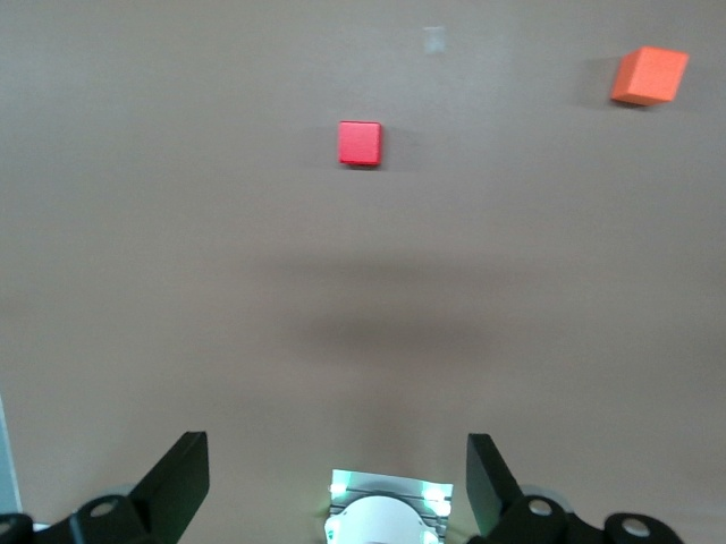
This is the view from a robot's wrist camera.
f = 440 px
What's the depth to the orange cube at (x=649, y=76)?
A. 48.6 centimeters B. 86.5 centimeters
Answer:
A
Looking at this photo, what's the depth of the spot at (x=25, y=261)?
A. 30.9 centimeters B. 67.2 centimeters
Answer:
B
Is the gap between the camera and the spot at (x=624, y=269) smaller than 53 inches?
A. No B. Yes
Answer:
B
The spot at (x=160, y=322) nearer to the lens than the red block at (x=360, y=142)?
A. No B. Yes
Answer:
A
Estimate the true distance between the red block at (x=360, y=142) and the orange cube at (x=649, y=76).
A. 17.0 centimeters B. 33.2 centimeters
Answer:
B
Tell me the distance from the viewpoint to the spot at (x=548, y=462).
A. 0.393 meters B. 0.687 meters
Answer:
B
